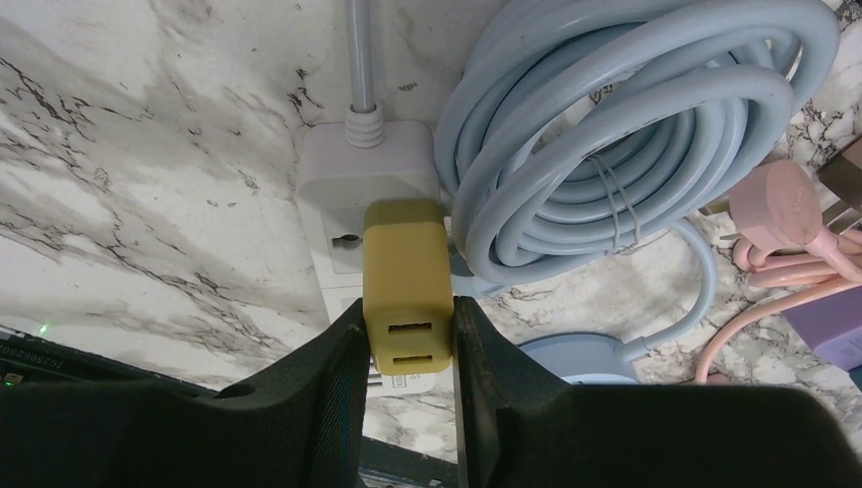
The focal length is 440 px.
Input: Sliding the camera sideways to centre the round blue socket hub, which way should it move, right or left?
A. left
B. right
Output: B.
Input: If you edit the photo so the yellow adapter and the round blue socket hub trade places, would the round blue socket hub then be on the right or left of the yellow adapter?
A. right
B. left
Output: B.
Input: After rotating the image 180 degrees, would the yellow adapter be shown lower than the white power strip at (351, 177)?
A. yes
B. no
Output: B.
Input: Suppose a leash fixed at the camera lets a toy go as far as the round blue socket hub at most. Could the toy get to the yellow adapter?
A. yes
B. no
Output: A.
